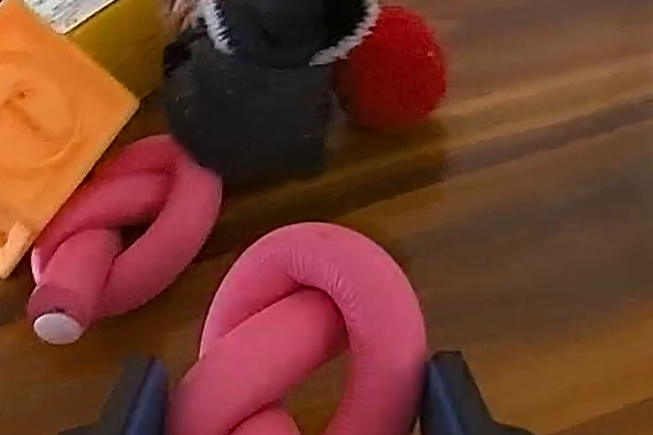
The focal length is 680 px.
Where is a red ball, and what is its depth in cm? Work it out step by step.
Pixel: (392, 67)
Edges: (356, 126), (433, 28)
Size in the image = √((433 - 356)² + (126 - 28)²) = 125 px
Real size ≈ 3.9 cm
Depth = focal length · real size / size in the image = 680 · 3.9 / 125 = 21.2 cm
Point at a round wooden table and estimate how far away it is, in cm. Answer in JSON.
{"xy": [637, 62], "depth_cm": 22.1}
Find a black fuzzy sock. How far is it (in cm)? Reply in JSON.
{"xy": [259, 83], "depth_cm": 17.2}
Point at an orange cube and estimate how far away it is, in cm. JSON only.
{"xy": [9, 130], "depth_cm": 17.2}
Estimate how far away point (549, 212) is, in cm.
18.2
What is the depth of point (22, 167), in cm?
16.9
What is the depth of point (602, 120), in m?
0.203
